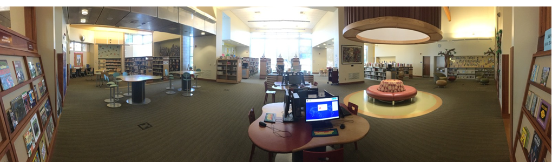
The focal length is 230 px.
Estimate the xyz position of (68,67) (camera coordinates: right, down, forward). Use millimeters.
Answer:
(-8790, -585, 9539)

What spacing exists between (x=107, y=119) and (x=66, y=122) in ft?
2.08

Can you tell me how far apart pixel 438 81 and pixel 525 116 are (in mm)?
9445

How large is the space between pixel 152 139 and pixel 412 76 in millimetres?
17187

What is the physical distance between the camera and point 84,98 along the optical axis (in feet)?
22.0

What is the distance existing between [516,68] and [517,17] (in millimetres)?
571

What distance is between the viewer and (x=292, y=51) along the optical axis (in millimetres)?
21594

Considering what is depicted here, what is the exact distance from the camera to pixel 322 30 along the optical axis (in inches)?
593

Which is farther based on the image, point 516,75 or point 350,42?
point 350,42

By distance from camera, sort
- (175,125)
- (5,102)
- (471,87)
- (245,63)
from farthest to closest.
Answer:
(245,63) → (471,87) → (175,125) → (5,102)

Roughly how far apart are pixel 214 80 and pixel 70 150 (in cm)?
908

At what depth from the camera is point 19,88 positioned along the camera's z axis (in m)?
2.09

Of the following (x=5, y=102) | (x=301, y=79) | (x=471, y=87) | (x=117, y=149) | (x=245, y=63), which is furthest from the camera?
(x=245, y=63)

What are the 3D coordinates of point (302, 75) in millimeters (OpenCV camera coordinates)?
(723, -157, 6207)

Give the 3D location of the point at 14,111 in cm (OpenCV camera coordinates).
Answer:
(-216, 25, 186)

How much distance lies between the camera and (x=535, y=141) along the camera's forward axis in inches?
68.9

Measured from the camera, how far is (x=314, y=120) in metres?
2.50

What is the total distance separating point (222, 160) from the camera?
288 centimetres

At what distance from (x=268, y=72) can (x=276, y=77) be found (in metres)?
8.83

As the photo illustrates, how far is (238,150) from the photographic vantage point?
125 inches

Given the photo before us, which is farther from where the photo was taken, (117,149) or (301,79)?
(301,79)

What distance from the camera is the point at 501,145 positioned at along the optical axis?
130 inches
